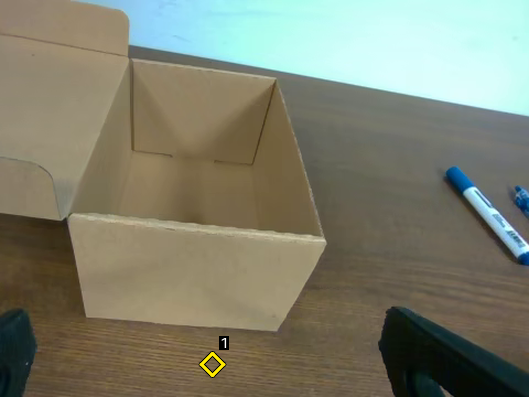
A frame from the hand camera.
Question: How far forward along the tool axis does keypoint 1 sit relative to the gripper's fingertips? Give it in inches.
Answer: 3.6 inches

